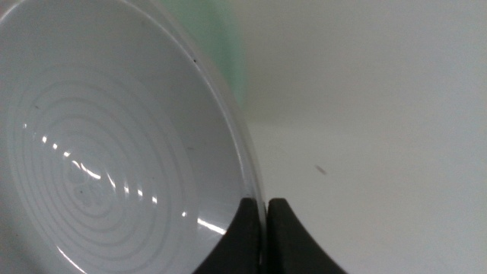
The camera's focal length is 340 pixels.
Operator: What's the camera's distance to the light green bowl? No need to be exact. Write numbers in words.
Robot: Twenty-five centimetres.
